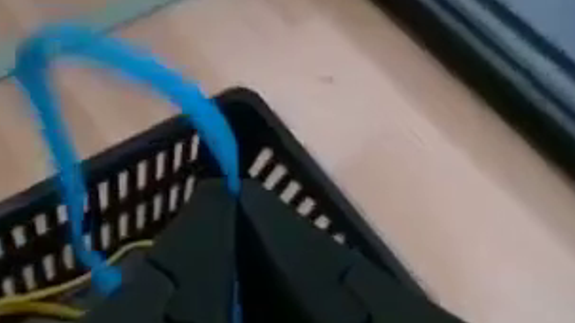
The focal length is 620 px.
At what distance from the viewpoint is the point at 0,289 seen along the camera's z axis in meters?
0.176

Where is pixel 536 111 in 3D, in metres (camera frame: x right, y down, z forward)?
(0.109, -0.023, 0.297)

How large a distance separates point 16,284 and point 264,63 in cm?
14.9

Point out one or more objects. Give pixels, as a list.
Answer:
- basket [82, 263]

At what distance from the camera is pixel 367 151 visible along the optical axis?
0.274 m

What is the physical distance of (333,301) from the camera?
2.68 inches

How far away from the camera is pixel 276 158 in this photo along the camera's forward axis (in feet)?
0.661

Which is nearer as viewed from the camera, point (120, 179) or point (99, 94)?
point (120, 179)

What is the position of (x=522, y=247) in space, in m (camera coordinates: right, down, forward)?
(0.093, 0.034, 0.273)

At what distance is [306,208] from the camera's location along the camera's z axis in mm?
205

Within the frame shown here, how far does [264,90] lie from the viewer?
27.4 cm

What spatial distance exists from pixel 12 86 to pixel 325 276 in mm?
204

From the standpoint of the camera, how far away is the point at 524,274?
0.877 ft

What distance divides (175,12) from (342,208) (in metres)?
0.140

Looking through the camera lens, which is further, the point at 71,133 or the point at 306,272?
the point at 71,133

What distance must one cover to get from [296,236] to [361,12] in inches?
9.86

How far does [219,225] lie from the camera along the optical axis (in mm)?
86

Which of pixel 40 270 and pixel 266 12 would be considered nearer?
pixel 40 270
